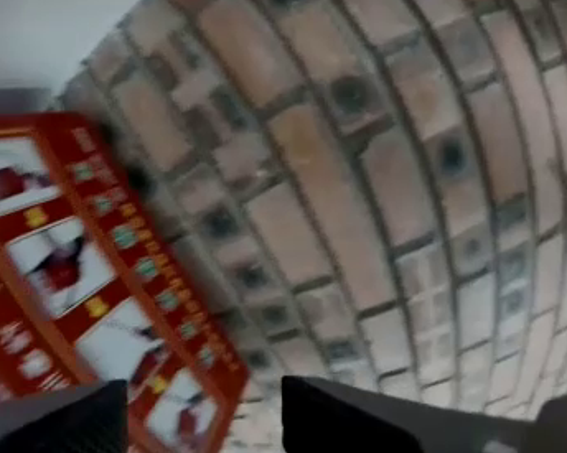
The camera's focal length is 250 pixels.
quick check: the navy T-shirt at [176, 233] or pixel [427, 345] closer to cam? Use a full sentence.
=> I don't see the navy T-shirt anywhere in the frame.
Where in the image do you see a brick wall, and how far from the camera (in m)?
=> [406, 126], 0.222 meters
